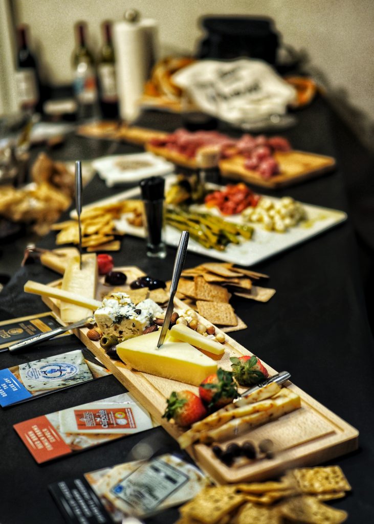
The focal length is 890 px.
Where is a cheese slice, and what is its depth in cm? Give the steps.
Pixel: (254, 418)
Endpoints: (199, 441), (298, 396)
Size in the image = √((298 - 199)² + (441 - 396)²) = 109 px
Physical size ≈ 10.9 cm
Distance = focal length · physical size / size in the image = 890 · 10.9 / 109 = 89.0 cm
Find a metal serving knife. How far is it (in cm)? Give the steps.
Pixel: (174, 283)
Endpoints: (158, 347), (186, 231)
Size in the image = √((186 - 158)² + (347 - 231)²) = 119 px
Physical size ≈ 13.2 cm
Distance = focal length · physical size / size in the image = 890 · 13.2 / 119 = 98.7 cm
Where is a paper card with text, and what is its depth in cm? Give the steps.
Pixel: (83, 427)
Endpoints: (23, 441), (147, 412)
Size in the image = √((147 - 23)² + (441 - 412)²) = 127 px
Physical size ≈ 13.1 cm
Distance = focal length · physical size / size in the image = 890 · 13.1 / 127 = 91.8 cm
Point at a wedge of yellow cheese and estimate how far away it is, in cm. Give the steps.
Pixel: (167, 358)
Endpoints: (116, 347), (216, 371)
Size in the image = √((216 - 116)² + (371 - 347)²) = 103 px
Physical size ≈ 11.1 cm
Distance = focal length · physical size / size in the image = 890 · 11.1 / 103 = 95.9 cm
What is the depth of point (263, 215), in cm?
141.9
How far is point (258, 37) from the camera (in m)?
2.279
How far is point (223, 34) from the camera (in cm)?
227.9
